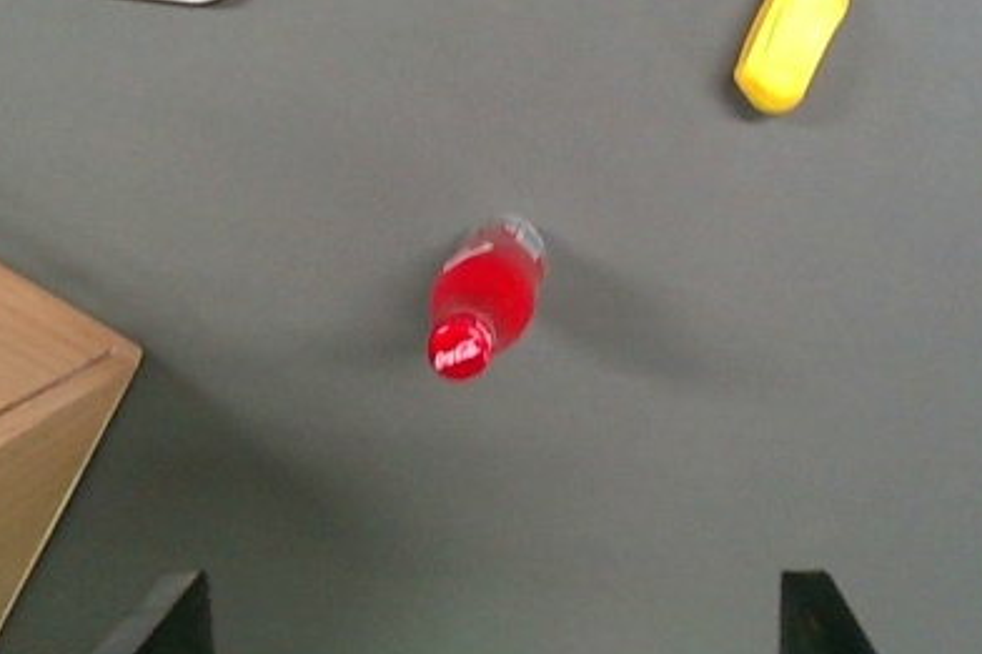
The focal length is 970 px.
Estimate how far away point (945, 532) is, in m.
0.606
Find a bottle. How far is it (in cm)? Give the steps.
Pixel: (487, 289)
Edge pixels: (434, 286), (531, 310)
Span in pixels = √((531 − 434)² + (310 − 286)²) = 100 px
Real span ≈ 4.9 cm
Distance = focal length × real span / span in pixels = 970 × 4.9 / 100 = 47.5 cm
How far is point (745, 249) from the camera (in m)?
0.574
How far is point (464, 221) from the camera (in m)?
0.580
